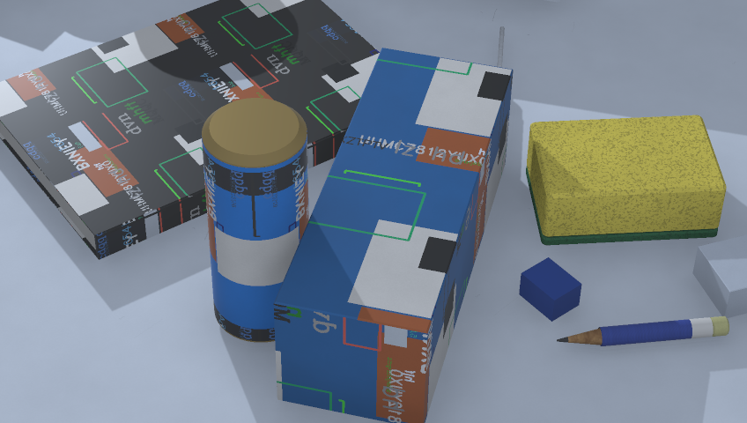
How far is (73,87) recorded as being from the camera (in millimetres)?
1063

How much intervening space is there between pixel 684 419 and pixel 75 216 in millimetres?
364

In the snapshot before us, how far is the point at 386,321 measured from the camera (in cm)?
84.2

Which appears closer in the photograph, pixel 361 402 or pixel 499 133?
pixel 361 402

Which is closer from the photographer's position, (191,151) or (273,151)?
(273,151)

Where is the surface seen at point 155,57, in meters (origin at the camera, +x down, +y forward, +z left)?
(-0.098, 1.087, 0.138)

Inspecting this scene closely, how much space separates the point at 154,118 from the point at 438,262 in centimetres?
25.1

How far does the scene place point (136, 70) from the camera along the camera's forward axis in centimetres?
107.7

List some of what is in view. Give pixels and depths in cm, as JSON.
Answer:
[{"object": "can", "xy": [254, 209], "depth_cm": 86.0}, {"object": "block", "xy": [550, 289], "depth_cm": 94.0}]

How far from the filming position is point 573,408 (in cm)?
89.9

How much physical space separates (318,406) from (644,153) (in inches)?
9.80

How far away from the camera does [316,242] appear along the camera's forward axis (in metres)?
0.88

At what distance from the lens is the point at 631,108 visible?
1084 mm

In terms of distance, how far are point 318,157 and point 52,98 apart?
17.0 centimetres

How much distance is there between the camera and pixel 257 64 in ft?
3.55

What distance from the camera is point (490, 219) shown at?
100.6cm

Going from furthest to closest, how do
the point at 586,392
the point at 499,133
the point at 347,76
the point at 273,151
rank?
1. the point at 347,76
2. the point at 499,133
3. the point at 586,392
4. the point at 273,151

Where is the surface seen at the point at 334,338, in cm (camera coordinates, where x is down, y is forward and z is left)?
(6.4, 85.7, 2.0)
